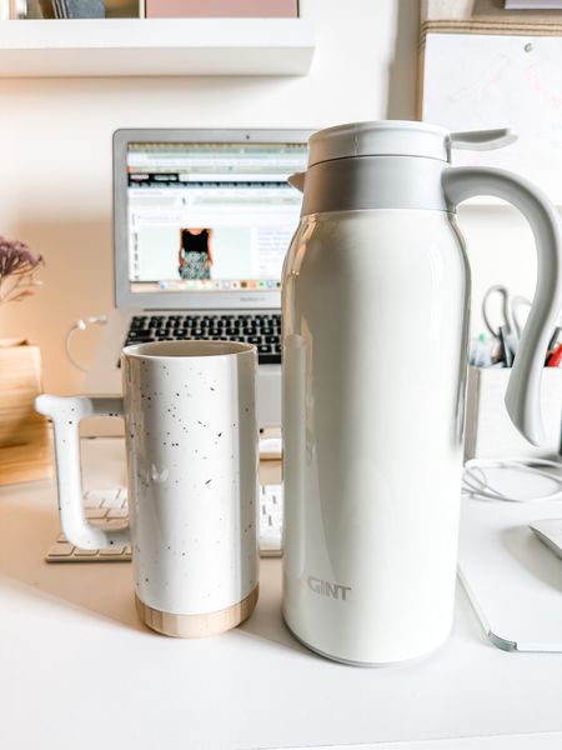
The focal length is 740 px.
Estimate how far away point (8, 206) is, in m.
0.896
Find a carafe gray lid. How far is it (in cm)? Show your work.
Position in the image: (399, 140)
Endpoints: (309, 143), (513, 138)
Size in pixels = √((513 − 309)² + (143 − 138)²) = 204 px
Real size ≈ 11.6 cm
Depth = focal length × real size ÷ size in pixels = 740 × 11.6 ÷ 204 = 42.1 cm
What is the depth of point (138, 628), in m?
0.474
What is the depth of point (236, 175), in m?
0.800
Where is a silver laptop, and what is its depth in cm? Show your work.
Position in the image: (202, 244)
Endpoints: (118, 391), (217, 131)
Size in pixels = √((217 − 118)² + (391 − 131)²) = 278 px
Real size ≈ 29.9 cm
Depth = focal length × real size ÷ size in pixels = 740 × 29.9 ÷ 278 = 79.6 cm
